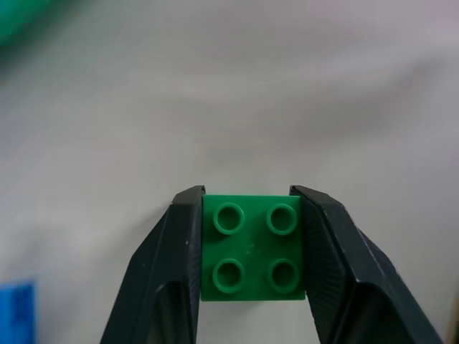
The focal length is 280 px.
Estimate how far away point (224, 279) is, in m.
0.081
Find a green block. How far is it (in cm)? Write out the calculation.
Position in the image: (252, 248)
Edges: (252, 196), (252, 300)
Span in the image = 300 - 196 = 104 px
Actual span ~ 3.0 cm
Depth = focal length * actual span / span in the image = 280 * 3.0 / 104 = 8.1 cm
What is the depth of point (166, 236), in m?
0.069
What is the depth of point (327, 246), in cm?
6.7
